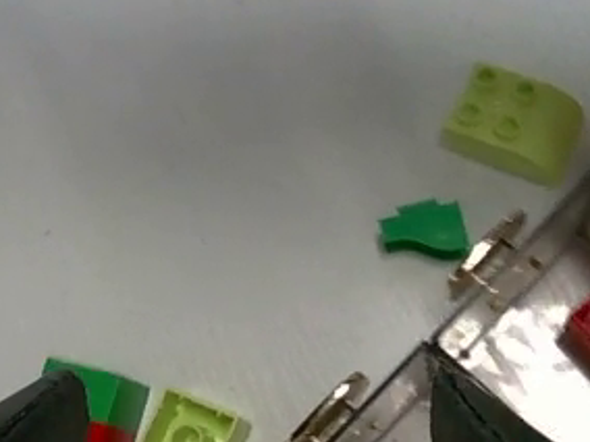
Depth to the surface at 466,117, please.
Answer: 322 mm
How much distance separates the camera from the surface at 414,237?
Answer: 313 mm
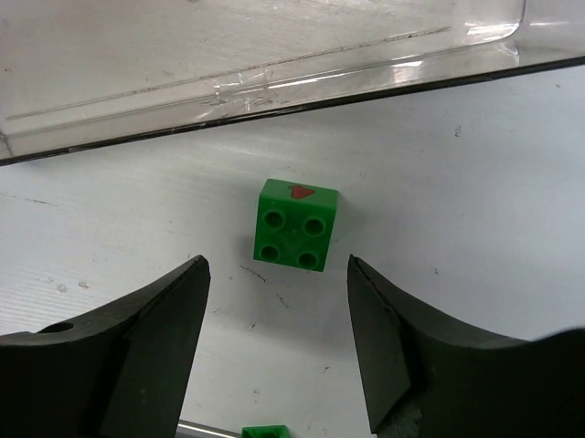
Depth to the surface at 286,351, please.
Answer: 208 mm
How much distance separates the camera from the surface at 96,299?
Answer: 208 mm
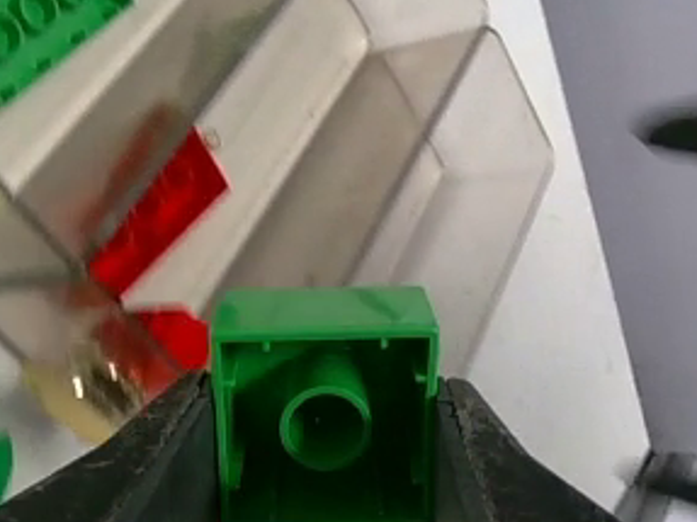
Depth to the surface at 647,129, please.
Answer: 238 mm
How much distance separates the camera from the surface at 105,52?
Answer: 319 mm
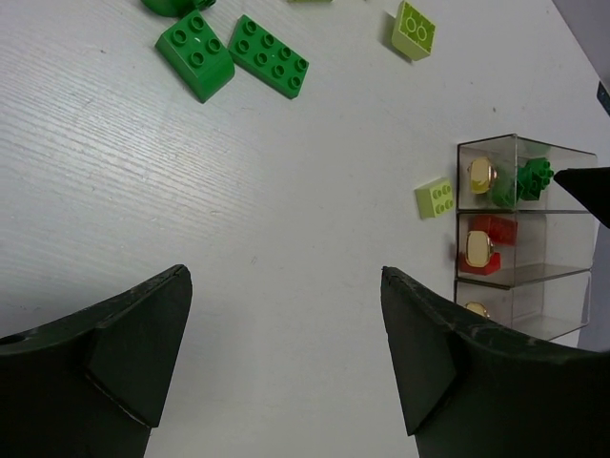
Depth to the surface at 173,431, please.
Answer: 267 mm
How much distance separates the camera from the surface at 221,366?
Answer: 285 mm
